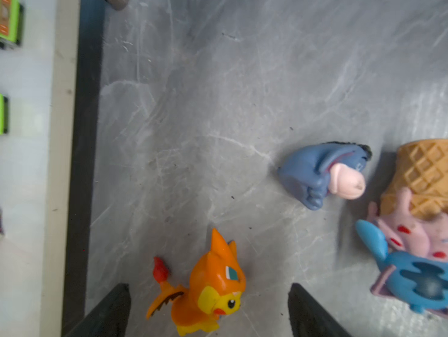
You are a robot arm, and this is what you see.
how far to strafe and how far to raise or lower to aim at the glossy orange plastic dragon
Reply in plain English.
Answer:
That's 0.1 cm right and 3.1 cm down.
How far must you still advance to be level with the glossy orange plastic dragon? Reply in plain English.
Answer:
I'd say 1.9 cm.
